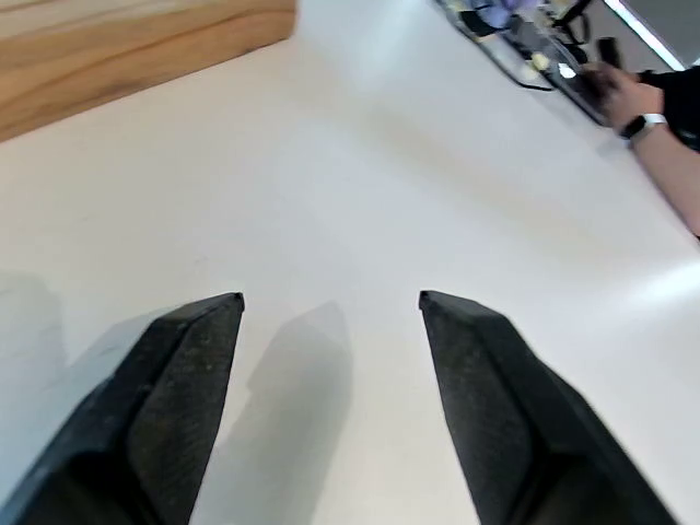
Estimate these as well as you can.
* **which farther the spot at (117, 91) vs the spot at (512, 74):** spot at (512, 74)
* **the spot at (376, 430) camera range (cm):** 12.0
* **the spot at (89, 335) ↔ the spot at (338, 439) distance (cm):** 8.4
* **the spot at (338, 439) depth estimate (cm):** 11.3
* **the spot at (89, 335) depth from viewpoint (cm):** 9.9
